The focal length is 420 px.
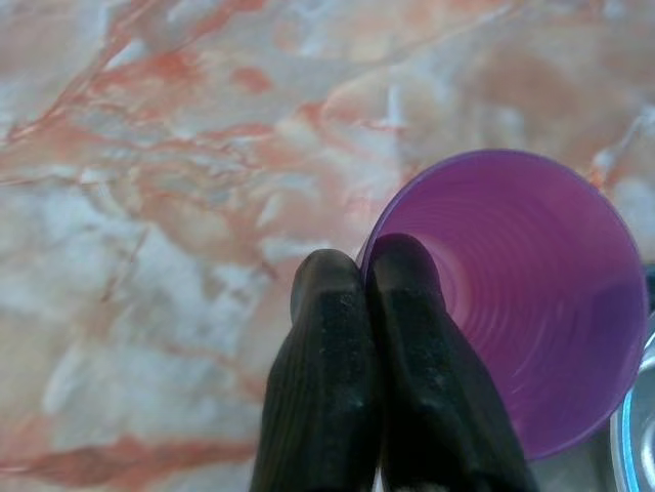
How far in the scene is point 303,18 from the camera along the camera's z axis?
293mm

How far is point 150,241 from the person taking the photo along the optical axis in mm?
225

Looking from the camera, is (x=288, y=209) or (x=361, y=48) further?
(x=361, y=48)

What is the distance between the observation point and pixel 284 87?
269 millimetres

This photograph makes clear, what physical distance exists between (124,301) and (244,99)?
0.459ft

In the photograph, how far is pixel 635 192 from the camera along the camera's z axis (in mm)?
255

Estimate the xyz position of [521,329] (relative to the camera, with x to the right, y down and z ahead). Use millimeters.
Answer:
(66, 28, 142)

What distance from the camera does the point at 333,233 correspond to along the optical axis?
233 millimetres

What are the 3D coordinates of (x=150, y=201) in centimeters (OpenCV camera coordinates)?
(-9.9, -2.5, 23.4)

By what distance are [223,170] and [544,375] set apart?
0.19 m

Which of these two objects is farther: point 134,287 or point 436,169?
point 134,287

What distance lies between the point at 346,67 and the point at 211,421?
0.23m

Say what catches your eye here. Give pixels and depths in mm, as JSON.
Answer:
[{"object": "cup", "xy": [512, 297], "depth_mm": 147}]

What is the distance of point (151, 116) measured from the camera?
0.837ft

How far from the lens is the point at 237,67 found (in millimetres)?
273

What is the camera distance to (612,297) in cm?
11.2

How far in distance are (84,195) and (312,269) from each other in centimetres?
19.7

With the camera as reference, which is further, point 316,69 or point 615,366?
point 316,69
